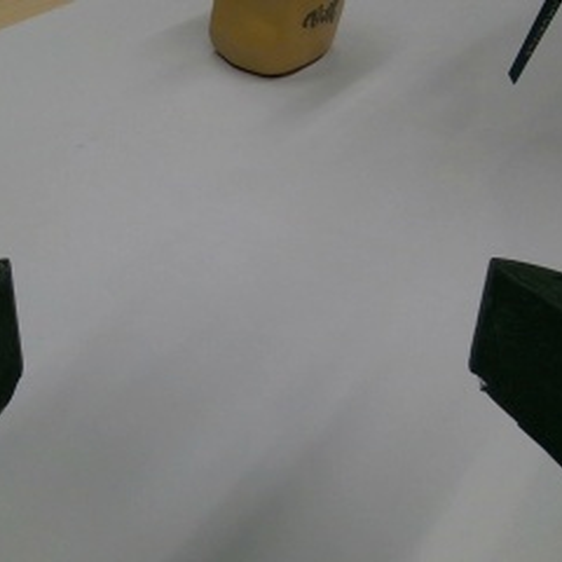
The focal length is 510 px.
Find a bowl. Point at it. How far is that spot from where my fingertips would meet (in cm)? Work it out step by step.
Where the fingertips would meet: pixel (256, 290), depth: about 11.2 cm
Bowl: pixel (277, 31), depth: about 28.8 cm
Ahead = object depth - fingertip depth = 28.8 - 11.2 = 17.6 cm
Right of the fingertips: about 2.8 cm
Down from the fingertips: about -14.4 cm
Total distance = sqrt(ahead^2 + right^2 + down^2) = sqrt(17.6^2 + 2.8^2 + (-14.4)^2) = 22.9 cm
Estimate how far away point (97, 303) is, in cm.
20.1
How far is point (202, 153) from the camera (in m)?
0.26
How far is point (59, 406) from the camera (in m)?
0.17
